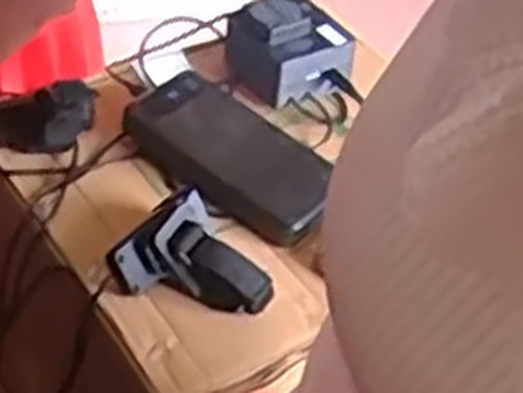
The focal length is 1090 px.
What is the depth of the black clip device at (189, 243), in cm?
66.9
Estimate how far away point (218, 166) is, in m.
0.75
